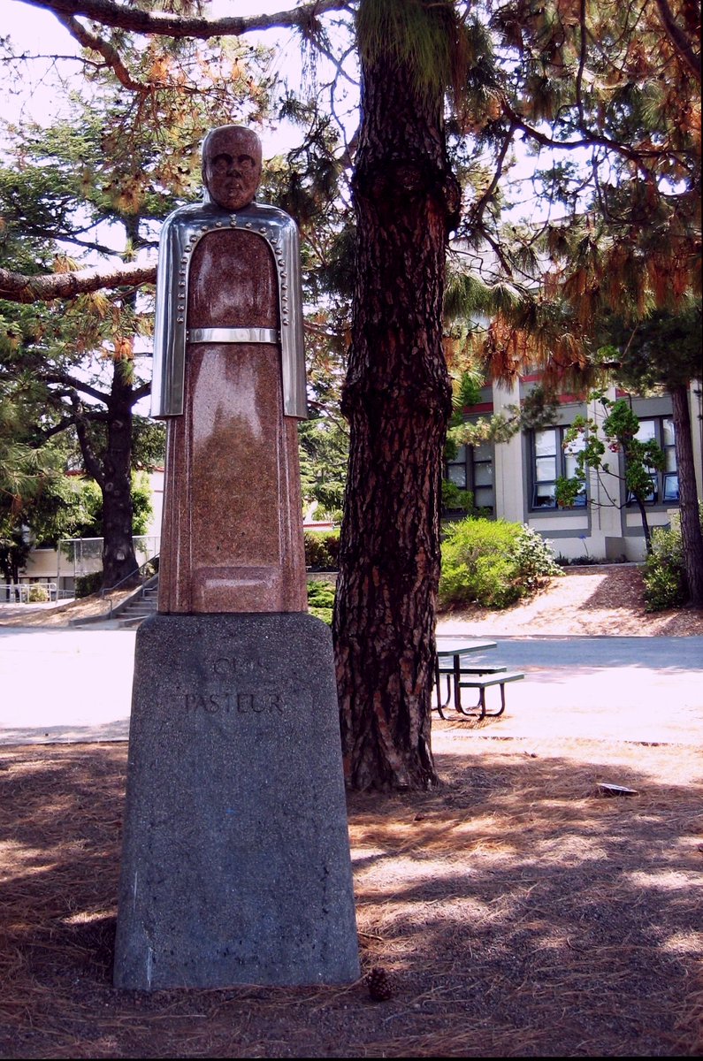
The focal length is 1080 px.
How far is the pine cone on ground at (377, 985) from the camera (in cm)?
362.9
